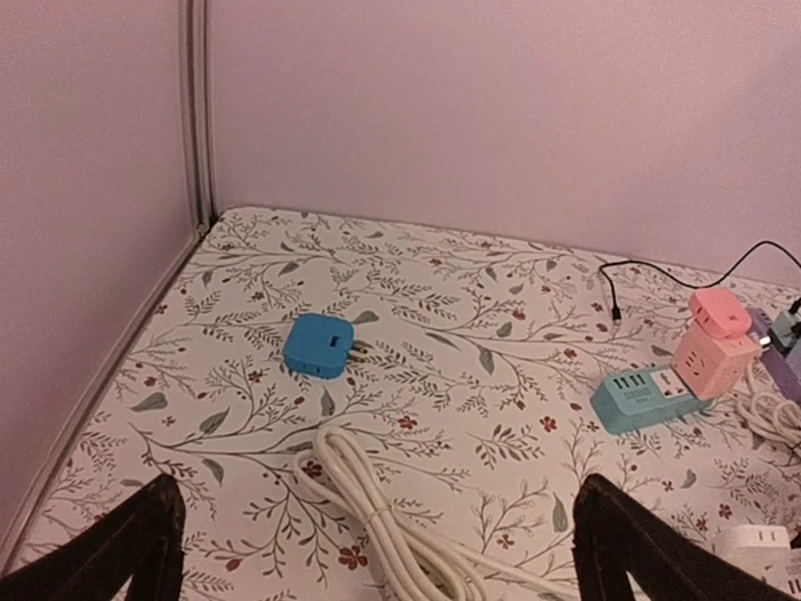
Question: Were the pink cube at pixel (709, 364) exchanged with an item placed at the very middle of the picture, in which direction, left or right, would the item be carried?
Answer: right

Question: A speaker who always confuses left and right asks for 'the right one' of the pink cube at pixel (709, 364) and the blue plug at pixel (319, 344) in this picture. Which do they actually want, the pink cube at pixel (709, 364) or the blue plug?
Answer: the blue plug

